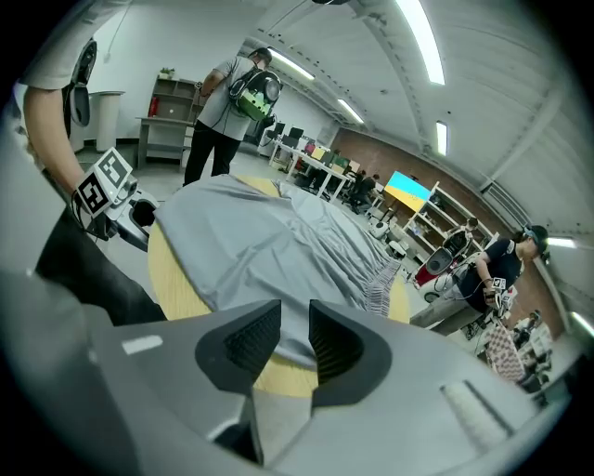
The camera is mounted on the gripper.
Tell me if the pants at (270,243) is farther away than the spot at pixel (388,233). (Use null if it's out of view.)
No
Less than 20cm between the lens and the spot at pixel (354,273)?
No
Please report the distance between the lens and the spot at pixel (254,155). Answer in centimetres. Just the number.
450
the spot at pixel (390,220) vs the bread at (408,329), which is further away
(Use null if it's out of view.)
null
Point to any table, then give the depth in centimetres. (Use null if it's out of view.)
(176,278), 13cm
